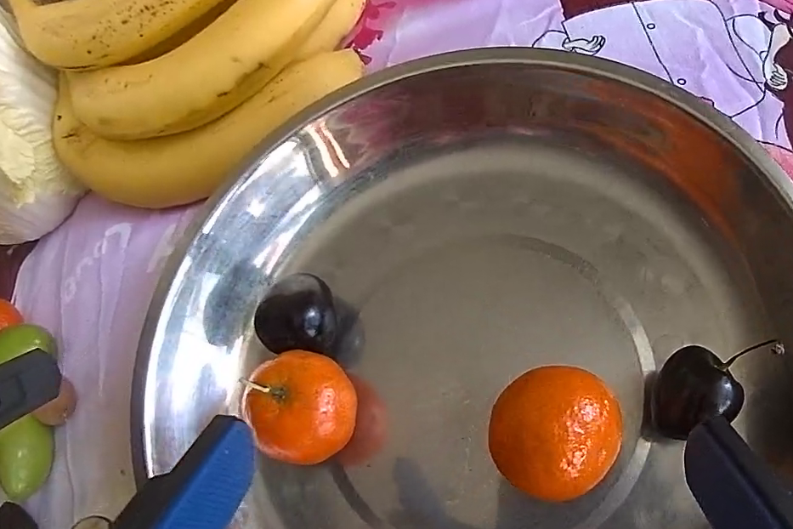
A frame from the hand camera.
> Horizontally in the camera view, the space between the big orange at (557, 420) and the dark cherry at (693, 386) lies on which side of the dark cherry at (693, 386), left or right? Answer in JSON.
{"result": "left"}
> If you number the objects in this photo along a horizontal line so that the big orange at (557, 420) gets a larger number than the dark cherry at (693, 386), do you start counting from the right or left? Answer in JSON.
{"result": "right"}
